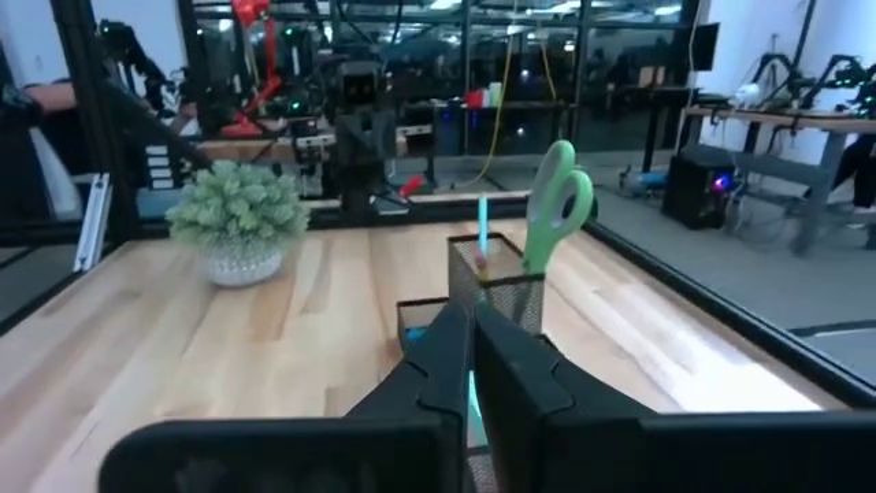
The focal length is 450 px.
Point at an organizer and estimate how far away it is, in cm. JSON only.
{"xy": [509, 288], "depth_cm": 32.8}
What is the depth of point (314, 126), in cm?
56.1
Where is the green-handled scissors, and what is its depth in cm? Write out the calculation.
Position in the image: (564, 184)
Edges: (539, 273), (574, 155)
Size in pixels = √((574 − 539)² + (273 − 155)²) = 123 px
Physical size ≈ 8.9 cm
Distance from the camera = focal length × physical size ÷ size in pixels = 450 × 8.9 ÷ 123 = 32.6 cm
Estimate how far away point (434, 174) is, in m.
4.50
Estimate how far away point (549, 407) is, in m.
0.06
